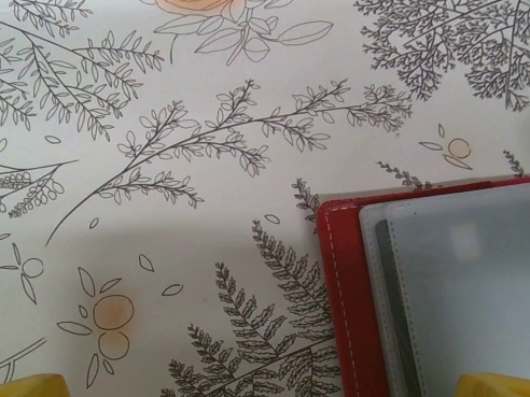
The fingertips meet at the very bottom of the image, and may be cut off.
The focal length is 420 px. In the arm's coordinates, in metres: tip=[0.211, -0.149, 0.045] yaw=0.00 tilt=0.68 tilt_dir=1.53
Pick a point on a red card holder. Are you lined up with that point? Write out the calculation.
Red card holder: at (358, 339)
Spot straight below the gripper: (273, 376)
Offset right in the picture ~ 0.025 m
Offset up in the picture ~ 0.011 m
Picture right, in the arm's axes = (cos(yaw), sin(yaw)) = (cos(0.00), sin(0.00)) = (1.000, 0.000)
Picture up, in the arm's axes = (-sin(yaw), cos(yaw)) = (0.000, 1.000)
Move = offset right * picture right + offset up * picture up = 0.025 * (1.000, 0.000) + 0.011 * (0.000, 1.000) = (0.025, 0.011) m
New position = tip + move = (0.211, -0.149) + (0.025, 0.011) = (0.236, -0.138) m
Length of the move = sqrt(0.025**2 + 0.011**2) = 0.027 m
Lined up (within 0.02 m)? 0.027 >= 0.02, so no
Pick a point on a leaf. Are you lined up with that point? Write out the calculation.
Leaf: at (305, 32)
Spot straight below the gripper: (273, 376)
Offset right in the picture ~ 0.013 m
Offset up in the picture ~ 0.119 m
Picture right, in the arm's axes = (cos(yaw), sin(yaw)) = (cos(0.00), sin(0.00)) = (1.000, 0.000)
Picture up, in the arm's axes = (-sin(yaw), cos(yaw)) = (0.000, 1.000)
Move = offset right * picture right + offset up * picture up = 0.013 * (1.000, 0.000) + 0.119 * (0.000, 1.000) = (0.013, 0.119) m
New position = tip + move = (0.211, -0.149) + (0.013, 0.119) = (0.224, -0.030) m
Length of the move = sqrt(0.013**2 + 0.119**2) = 0.120 m
Lined up (within 0.02 m)? 0.120 >= 0.02, so no
